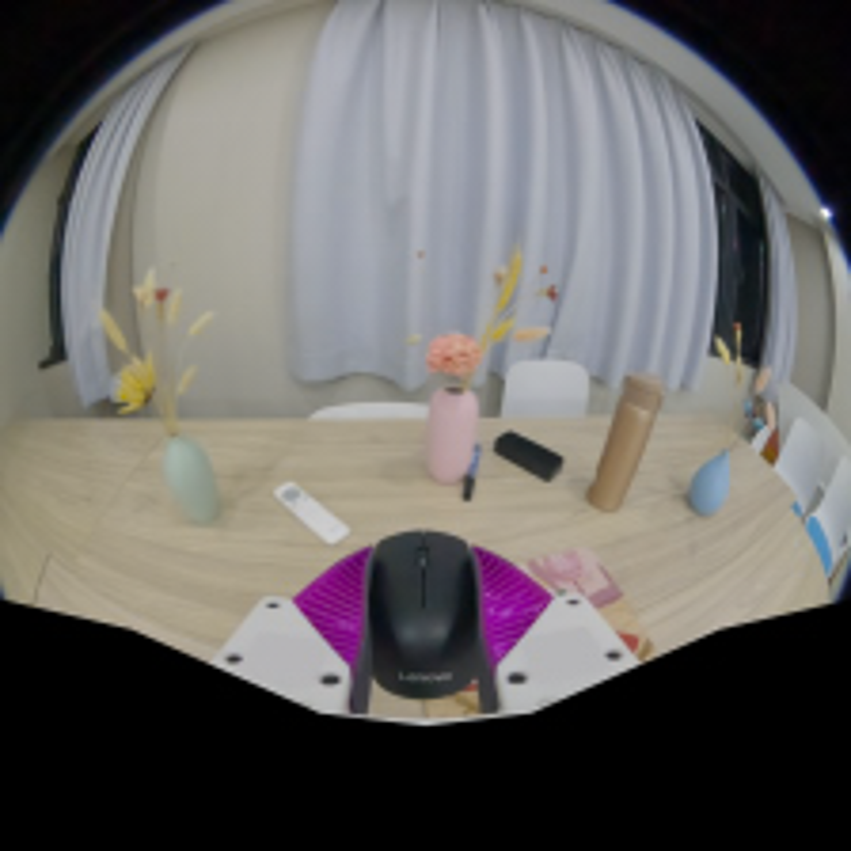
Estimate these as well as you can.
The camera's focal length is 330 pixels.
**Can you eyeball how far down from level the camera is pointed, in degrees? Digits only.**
29

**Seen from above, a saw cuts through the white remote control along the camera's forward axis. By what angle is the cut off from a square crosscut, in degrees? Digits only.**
39

